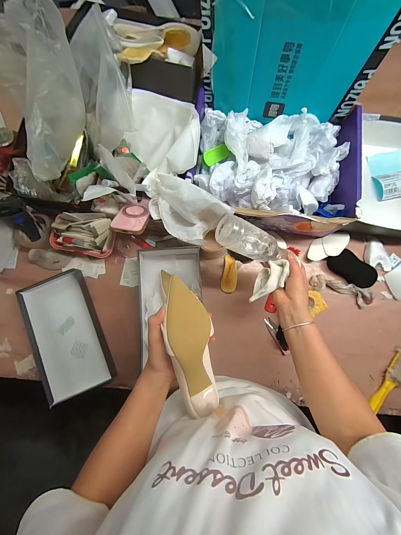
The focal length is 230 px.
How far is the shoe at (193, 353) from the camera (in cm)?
35.6
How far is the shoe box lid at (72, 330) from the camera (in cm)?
59.6
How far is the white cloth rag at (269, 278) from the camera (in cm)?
45.7
